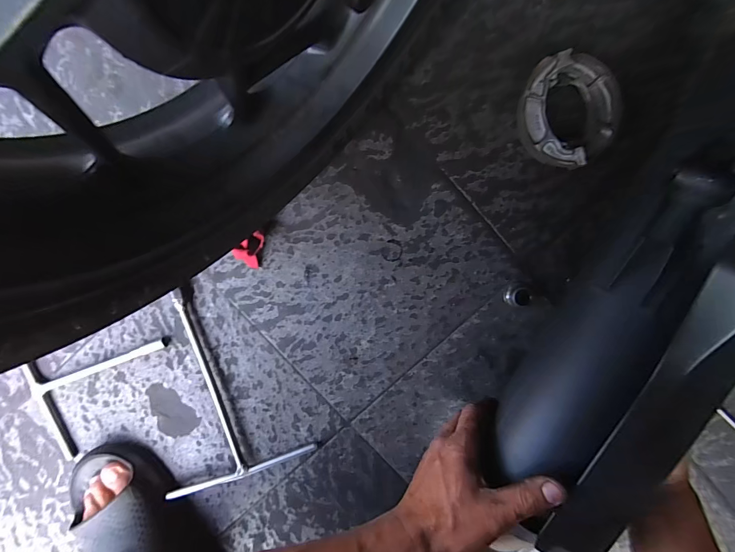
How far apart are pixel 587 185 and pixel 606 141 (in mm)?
51

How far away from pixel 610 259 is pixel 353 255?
259 millimetres

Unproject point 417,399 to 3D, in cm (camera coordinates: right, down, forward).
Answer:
(6.4, 15.9, 43.8)

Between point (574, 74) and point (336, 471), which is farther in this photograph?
point (336, 471)

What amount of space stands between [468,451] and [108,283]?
0.297 meters

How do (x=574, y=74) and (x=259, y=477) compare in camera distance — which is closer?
(x=574, y=74)

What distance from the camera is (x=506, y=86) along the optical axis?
1.309ft

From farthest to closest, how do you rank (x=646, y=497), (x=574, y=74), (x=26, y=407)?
1. (x=26, y=407)
2. (x=574, y=74)
3. (x=646, y=497)

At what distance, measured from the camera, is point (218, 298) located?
425 mm

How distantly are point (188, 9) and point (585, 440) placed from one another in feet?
1.216

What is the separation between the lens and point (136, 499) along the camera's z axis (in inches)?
16.12

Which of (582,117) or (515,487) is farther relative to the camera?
(582,117)

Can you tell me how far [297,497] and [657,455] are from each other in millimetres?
398

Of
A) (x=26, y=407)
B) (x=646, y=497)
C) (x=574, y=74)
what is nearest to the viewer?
(x=646, y=497)

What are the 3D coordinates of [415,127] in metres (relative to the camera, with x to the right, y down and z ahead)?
(0.057, -0.177, 0.405)

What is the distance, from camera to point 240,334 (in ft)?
1.408

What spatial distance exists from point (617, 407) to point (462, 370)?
0.187 metres

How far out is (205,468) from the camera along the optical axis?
0.444 m

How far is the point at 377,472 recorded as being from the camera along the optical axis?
0.448 metres

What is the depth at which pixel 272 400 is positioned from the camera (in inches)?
17.22

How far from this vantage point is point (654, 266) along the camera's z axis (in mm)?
258

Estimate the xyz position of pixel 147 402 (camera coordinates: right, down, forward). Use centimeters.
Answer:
(-28.2, 16.2, 43.6)

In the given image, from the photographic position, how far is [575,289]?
0.318 m
